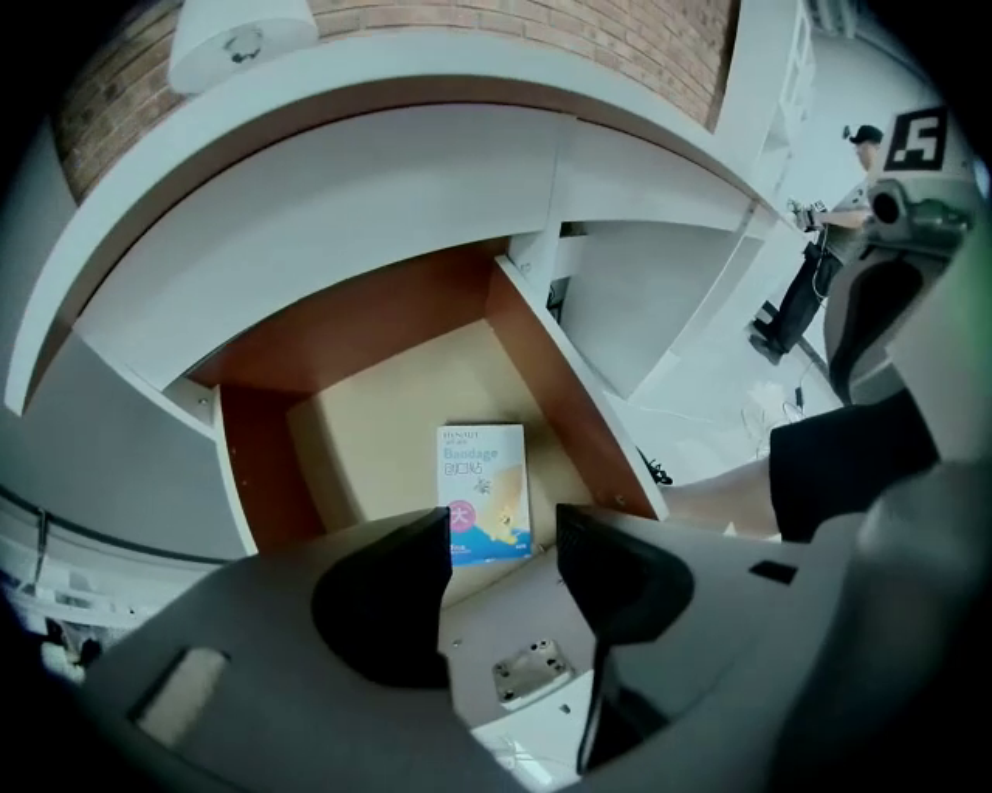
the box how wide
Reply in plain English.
Probably around 8.7 centimetres.
